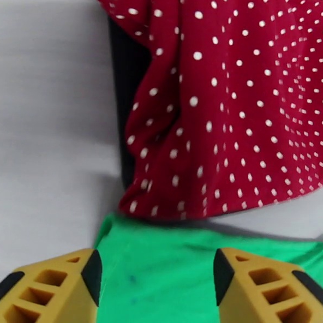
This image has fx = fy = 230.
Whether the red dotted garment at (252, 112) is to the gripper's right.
yes
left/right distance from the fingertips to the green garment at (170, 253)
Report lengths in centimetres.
Probably 1.2 cm to the right.
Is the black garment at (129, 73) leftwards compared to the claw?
yes
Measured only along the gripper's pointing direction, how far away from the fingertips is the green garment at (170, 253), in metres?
0.047 m ahead.
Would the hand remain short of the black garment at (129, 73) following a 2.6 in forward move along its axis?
yes
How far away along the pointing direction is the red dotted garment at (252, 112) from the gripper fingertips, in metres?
0.062 m forward.
